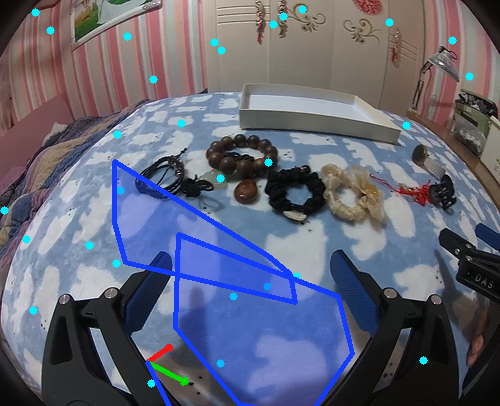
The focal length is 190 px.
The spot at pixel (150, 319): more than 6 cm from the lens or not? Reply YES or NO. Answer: YES
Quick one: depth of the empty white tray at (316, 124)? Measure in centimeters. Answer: 30.0 cm
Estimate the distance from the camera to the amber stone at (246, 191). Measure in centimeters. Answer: 19.2 cm
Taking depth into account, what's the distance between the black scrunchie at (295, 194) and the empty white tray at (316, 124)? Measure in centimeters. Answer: 17.2 cm
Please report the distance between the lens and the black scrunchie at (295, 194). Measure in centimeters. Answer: 20.1 cm
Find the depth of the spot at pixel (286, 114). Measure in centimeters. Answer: 29.1 cm
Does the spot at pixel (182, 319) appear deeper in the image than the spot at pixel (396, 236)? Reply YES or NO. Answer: NO
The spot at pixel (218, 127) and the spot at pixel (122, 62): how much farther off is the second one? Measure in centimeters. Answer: 97.8 cm
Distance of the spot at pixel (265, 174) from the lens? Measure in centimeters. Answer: 22.1 cm
